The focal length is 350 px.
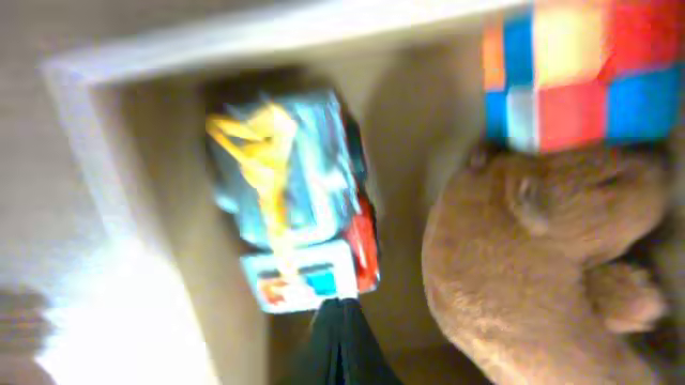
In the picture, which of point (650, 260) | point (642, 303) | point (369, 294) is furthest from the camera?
point (369, 294)

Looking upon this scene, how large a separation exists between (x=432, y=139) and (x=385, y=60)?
47mm

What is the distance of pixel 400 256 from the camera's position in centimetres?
20.3

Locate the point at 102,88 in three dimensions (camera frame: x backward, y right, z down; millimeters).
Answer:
(-86, -61, -26)

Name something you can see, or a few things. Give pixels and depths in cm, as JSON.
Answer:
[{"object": "toy car", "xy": [294, 198], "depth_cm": 11.9}, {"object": "plush", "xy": [535, 257], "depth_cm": 12.4}]

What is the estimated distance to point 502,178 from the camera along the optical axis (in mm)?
134

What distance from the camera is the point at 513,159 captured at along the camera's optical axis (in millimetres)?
141

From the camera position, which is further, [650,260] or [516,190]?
[650,260]

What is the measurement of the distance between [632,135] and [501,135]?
0.048m

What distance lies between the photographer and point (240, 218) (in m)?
0.122

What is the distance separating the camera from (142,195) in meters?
0.097

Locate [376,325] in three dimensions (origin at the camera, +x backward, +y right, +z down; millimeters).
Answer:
(-217, 20, 83)

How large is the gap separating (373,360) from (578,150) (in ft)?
0.378

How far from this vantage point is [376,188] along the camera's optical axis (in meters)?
0.192

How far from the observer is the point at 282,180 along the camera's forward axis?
0.117 metres

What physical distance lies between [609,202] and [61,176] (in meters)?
0.268

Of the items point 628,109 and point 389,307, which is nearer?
point 628,109

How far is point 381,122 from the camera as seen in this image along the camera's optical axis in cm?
18.1
